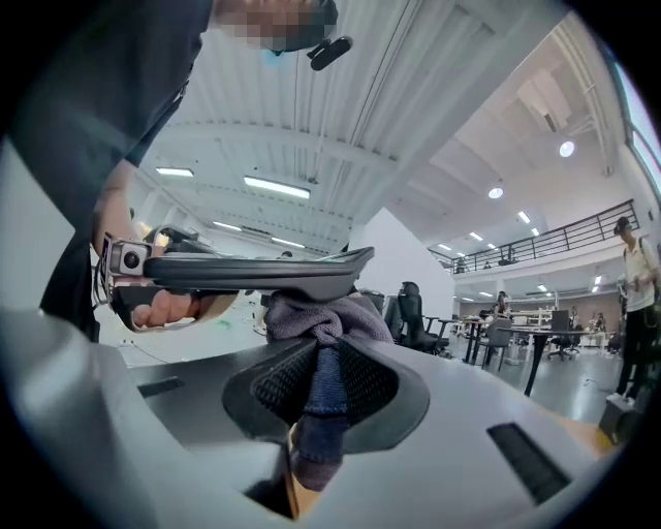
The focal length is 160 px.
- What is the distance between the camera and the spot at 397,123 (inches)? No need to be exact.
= 52
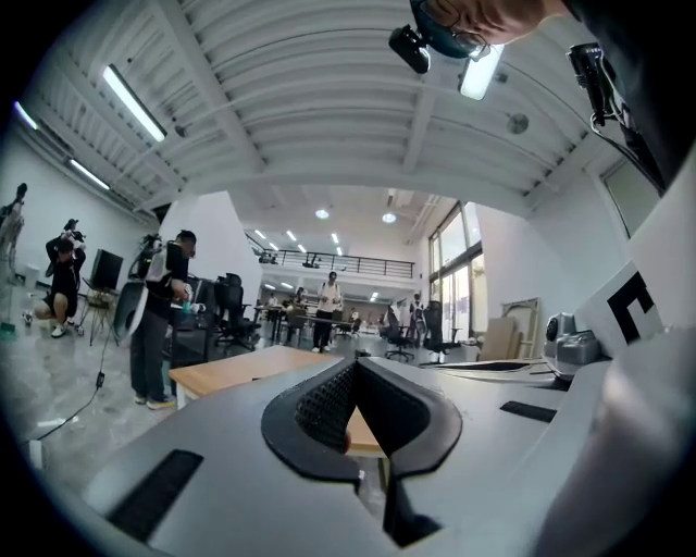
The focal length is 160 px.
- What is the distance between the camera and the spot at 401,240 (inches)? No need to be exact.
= 256
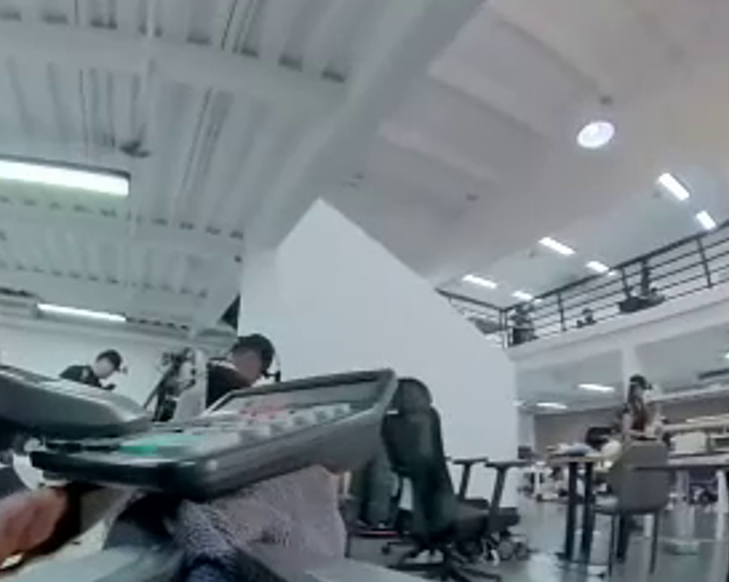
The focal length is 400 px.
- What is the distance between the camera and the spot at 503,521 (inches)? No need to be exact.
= 76
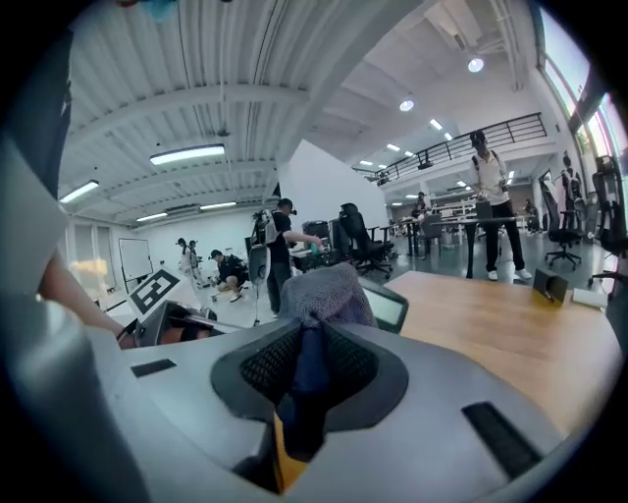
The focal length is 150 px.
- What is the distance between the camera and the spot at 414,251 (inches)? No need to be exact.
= 115
